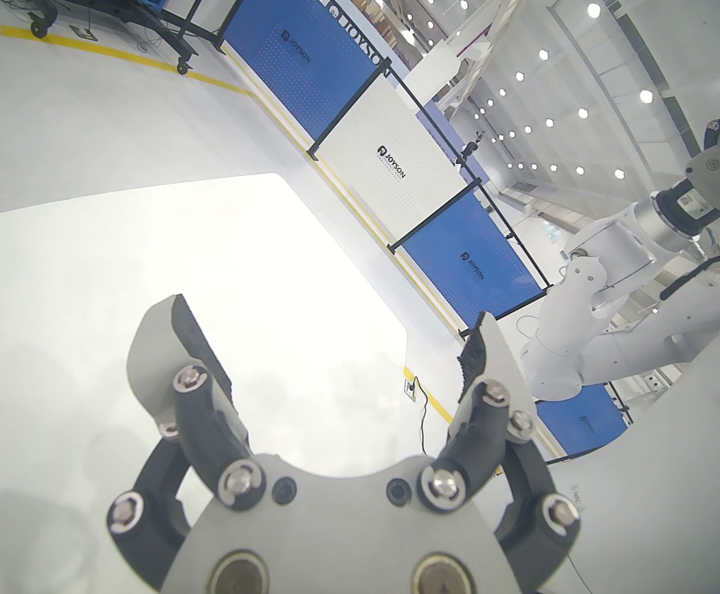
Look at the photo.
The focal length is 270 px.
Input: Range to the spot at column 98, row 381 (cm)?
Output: 22.6 centimeters.
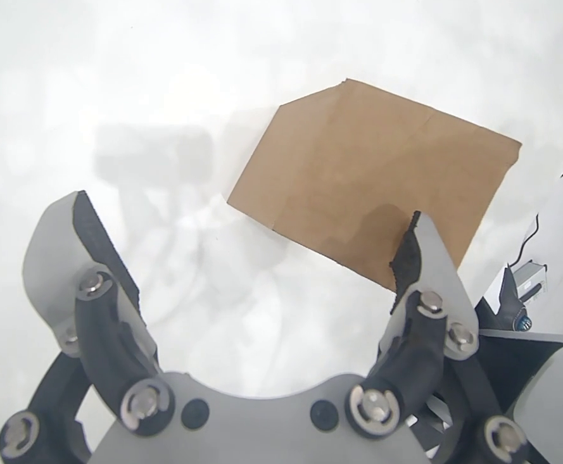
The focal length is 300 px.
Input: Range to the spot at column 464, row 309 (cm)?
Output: 8.8 centimeters.
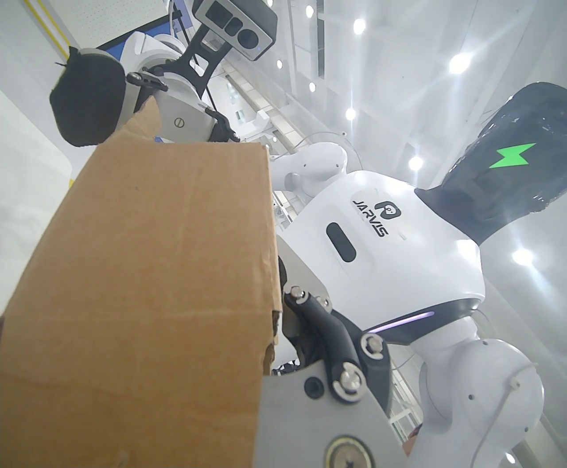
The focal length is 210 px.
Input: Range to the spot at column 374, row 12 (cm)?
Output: 336.3 centimeters.
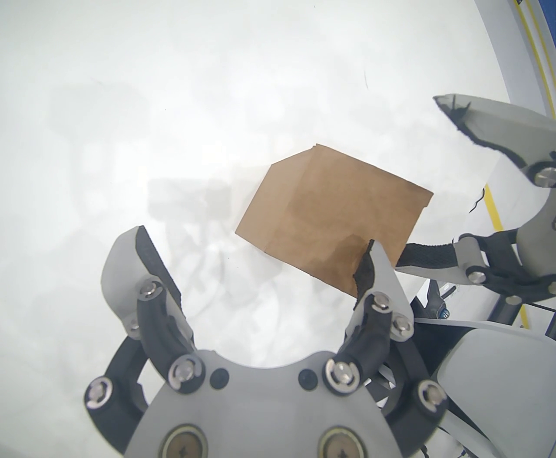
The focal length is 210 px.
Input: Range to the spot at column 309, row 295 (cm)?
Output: 25.0 centimeters.
